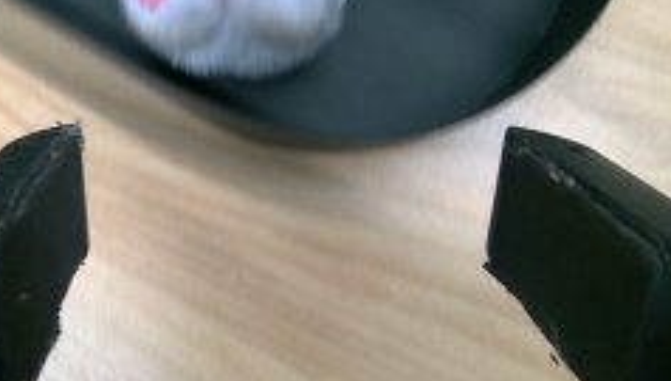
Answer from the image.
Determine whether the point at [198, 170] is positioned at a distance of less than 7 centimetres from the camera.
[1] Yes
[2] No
2

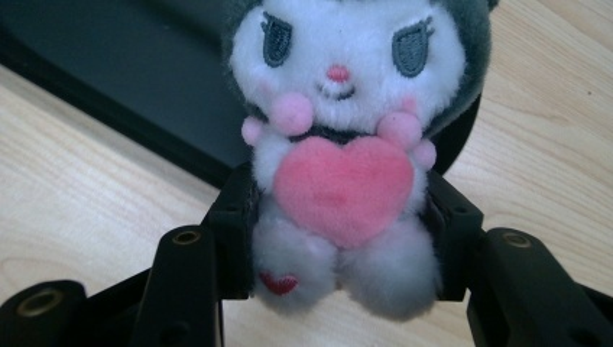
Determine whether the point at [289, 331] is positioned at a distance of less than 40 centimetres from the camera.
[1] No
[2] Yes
2

